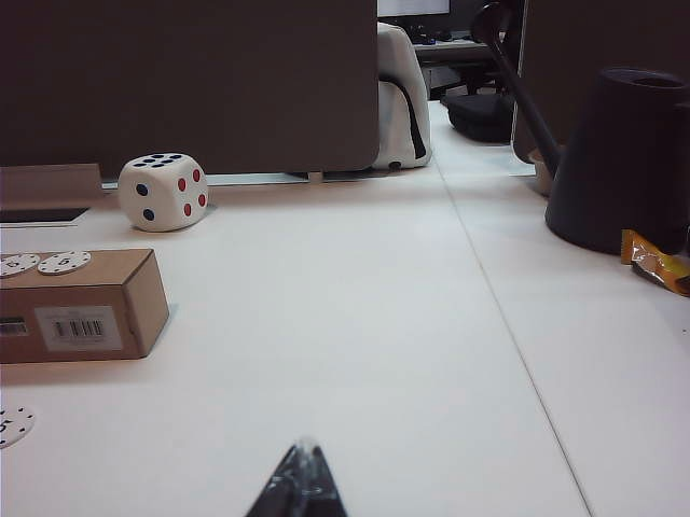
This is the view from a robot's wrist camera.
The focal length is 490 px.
Prompt: Check the distance from my fingertips to the box at pixel (99,311). Use a full sentence.
Response: The gap from the gripper tips to the box at pixel (99,311) is around 0.329 m.

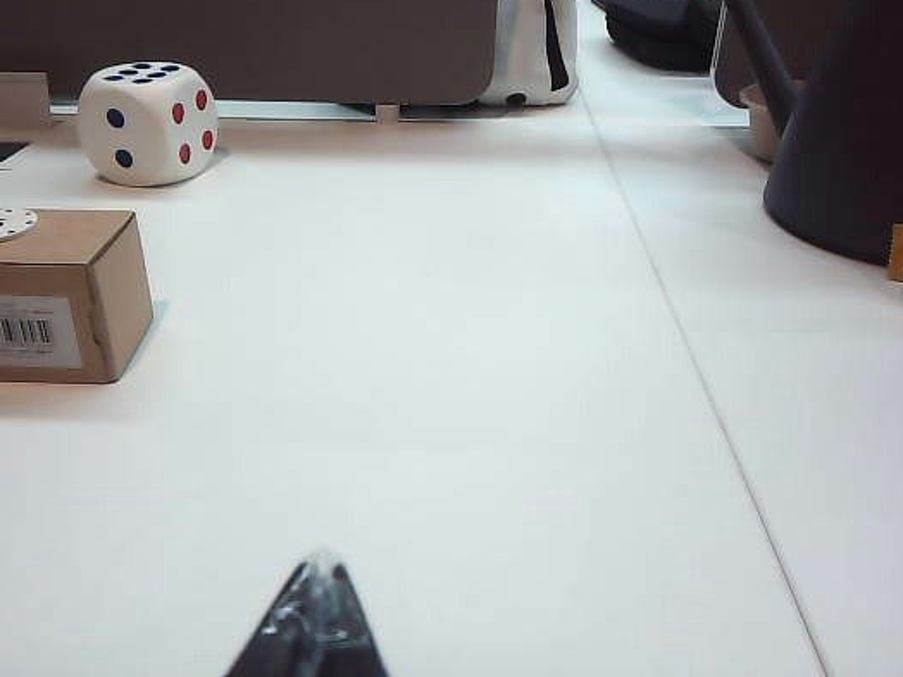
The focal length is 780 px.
Prompt: Check the distance from my fingertips to the box at pixel (49,305). Use a full sentence.
Response: The gap from the gripper tips to the box at pixel (49,305) is around 0.320 m.

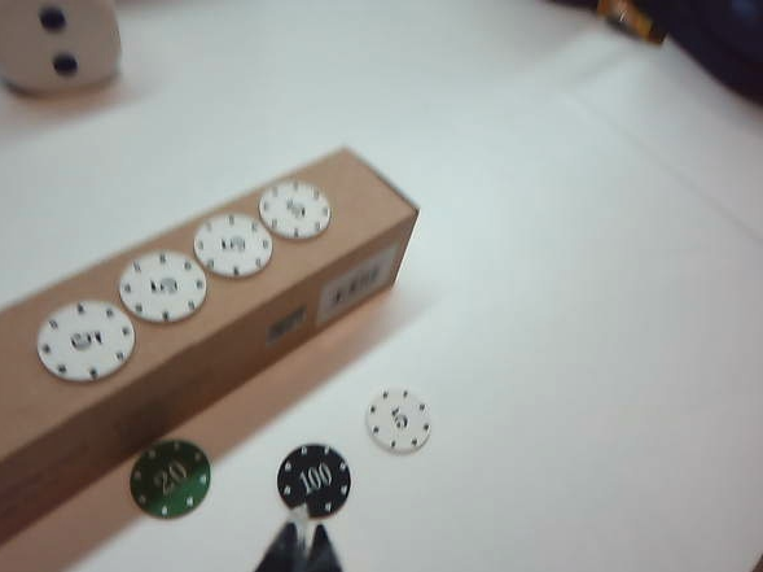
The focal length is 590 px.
Prompt: Check the distance from my fingertips to the big die at pixel (47,46). Use a full sentence.
Response: The gap from the gripper tips to the big die at pixel (47,46) is around 0.418 m.

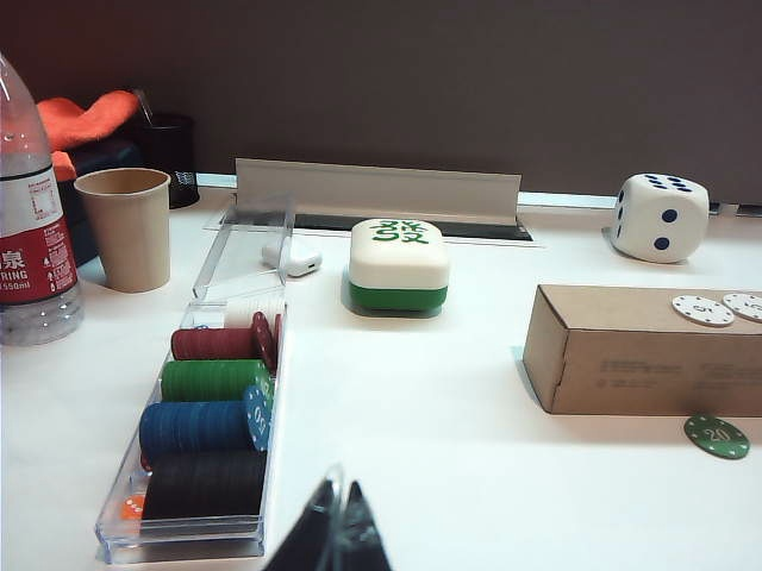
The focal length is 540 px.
Prompt: Check the distance from my fingertips to the box at pixel (607,350). Use a full sentence.
Response: The gap from the gripper tips to the box at pixel (607,350) is around 0.292 m.

